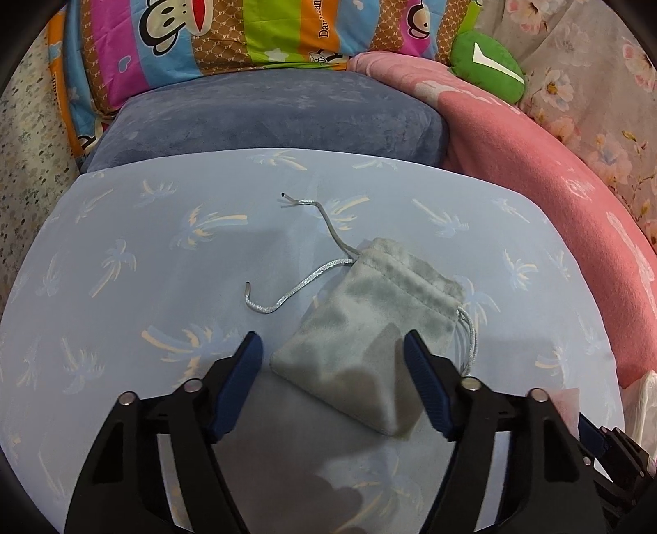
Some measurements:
Operator: Does the gap between the lens and the point at (224,320) exceed 10 in? Write 1 for yes and 0 for no.
Robot: 0
Operator: Depth difference? the point at (543,346) vs. the point at (215,408). Reply in plain English.
Robot: The point at (543,346) is 2.8 in farther back.
Operator: Roughly how far is the point at (482,386) from the point at (215,408) in the actual scene? Reply in plain English.
Robot: approx 3.4 in
Operator: Can you tell if the point at (239,108) is closer to the camera than the point at (453,380)? Write 1 for yes and 0 for no.
Robot: 0
Operator: What's the depth of the point at (328,359) in this frame? Reply in plain English.
Robot: The depth is 4.4 in.
